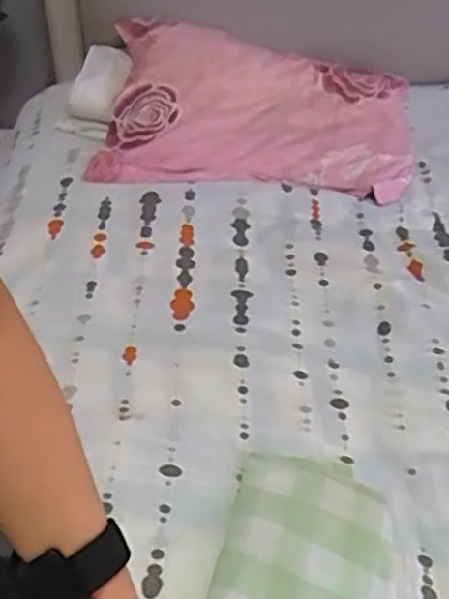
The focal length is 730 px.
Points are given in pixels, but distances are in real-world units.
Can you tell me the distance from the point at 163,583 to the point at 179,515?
6.3 centimetres

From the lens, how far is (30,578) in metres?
0.397

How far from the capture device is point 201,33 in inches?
42.02

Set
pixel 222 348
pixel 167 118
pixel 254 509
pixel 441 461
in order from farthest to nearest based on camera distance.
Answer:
pixel 167 118 > pixel 222 348 > pixel 441 461 > pixel 254 509

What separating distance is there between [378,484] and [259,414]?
0.417 feet

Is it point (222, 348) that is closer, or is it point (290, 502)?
point (290, 502)

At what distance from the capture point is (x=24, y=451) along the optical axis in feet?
1.179

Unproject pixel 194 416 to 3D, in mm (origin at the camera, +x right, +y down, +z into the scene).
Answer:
(-29, 114, 706)

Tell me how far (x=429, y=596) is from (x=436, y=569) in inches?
1.01

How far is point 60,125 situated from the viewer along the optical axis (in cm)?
106.4

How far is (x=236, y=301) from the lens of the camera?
82.4 centimetres

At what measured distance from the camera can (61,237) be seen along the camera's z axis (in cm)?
90.3

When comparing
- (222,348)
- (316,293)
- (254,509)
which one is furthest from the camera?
(316,293)

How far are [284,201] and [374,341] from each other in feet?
0.810

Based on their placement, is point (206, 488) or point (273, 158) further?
point (273, 158)

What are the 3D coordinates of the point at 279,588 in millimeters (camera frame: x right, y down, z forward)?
(42, 220, 554)

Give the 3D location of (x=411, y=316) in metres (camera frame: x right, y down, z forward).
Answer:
(0.204, 0.020, 0.819)

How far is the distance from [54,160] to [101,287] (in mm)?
285

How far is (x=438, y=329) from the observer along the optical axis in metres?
0.803

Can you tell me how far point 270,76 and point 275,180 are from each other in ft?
0.625

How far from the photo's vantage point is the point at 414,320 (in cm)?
81.6

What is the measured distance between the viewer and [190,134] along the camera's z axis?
3.335 feet

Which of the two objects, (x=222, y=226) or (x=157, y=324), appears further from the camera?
(x=222, y=226)
